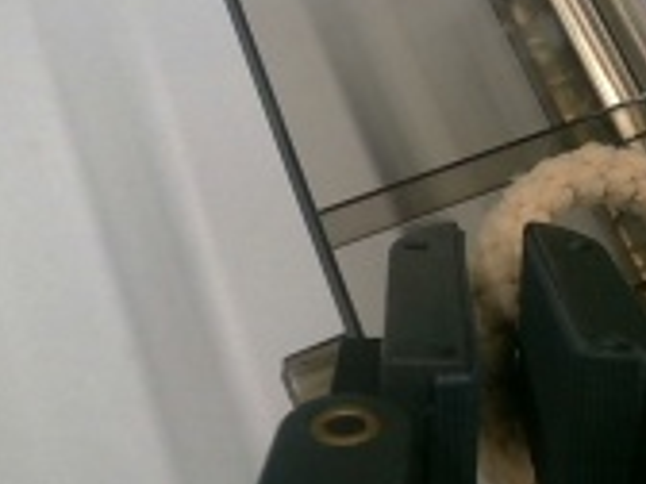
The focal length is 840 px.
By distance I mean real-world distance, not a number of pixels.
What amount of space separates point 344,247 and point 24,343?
8.0cm

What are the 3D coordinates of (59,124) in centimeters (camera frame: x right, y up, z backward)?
(-6.8, 3.1, -22.8)

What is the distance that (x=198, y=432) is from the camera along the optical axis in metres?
0.200

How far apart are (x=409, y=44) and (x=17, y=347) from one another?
0.128 metres

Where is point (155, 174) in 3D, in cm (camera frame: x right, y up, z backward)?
(-4.2, 1.7, -22.2)

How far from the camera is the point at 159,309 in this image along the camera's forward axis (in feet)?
0.690

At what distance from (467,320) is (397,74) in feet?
0.520

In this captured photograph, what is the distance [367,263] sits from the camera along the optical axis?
0.212 m

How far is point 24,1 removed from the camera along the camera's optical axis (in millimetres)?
242

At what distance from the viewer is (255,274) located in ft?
0.696

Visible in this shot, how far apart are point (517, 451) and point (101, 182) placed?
0.520 ft

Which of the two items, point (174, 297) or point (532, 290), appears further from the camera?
point (174, 297)

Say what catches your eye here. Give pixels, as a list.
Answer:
- clear divider (474, 182)

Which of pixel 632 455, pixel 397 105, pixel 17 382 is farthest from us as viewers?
pixel 397 105

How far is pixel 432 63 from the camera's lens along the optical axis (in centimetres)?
23.1

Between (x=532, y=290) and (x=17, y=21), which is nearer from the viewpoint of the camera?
(x=532, y=290)

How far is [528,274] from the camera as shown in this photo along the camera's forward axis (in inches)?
3.49

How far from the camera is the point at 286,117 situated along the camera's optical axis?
22.7cm
